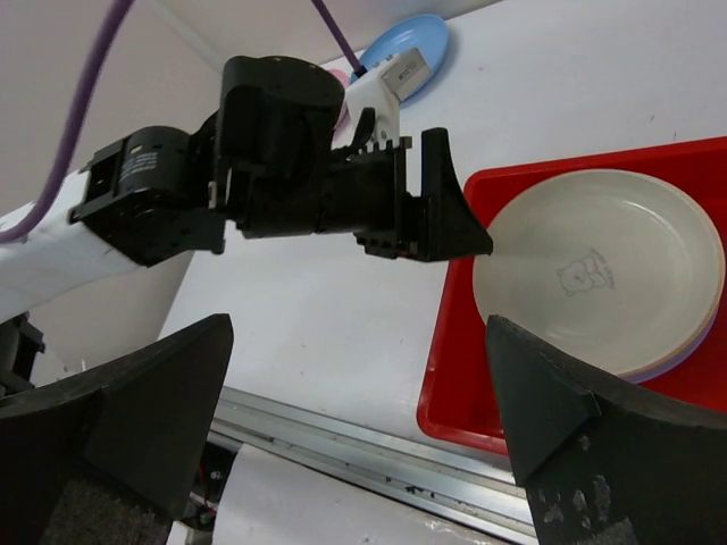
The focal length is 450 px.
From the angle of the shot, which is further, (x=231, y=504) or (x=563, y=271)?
(x=231, y=504)

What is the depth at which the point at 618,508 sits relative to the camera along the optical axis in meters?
0.07

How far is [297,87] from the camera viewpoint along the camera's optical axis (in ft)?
0.79

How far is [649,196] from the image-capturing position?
38.5 centimetres

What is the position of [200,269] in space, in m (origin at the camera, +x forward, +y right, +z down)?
(0.884, -0.344, 0.001)

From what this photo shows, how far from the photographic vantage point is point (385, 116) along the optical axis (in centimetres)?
32.4

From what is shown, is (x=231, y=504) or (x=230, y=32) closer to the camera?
(x=231, y=504)

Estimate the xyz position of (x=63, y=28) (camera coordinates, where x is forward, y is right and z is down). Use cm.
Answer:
(78.2, -55.1, -42.6)

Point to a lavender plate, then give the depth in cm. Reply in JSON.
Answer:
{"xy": [678, 359], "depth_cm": 34.6}

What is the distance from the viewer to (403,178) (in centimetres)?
32.0

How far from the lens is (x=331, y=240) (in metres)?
0.71

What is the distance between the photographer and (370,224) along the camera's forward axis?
0.33m

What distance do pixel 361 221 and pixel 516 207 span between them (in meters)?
0.19

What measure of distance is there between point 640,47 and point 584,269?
0.33m

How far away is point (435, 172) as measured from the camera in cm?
31.9

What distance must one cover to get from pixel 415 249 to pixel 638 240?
212 mm

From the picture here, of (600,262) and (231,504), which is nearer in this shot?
(600,262)

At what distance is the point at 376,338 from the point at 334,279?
0.13 m
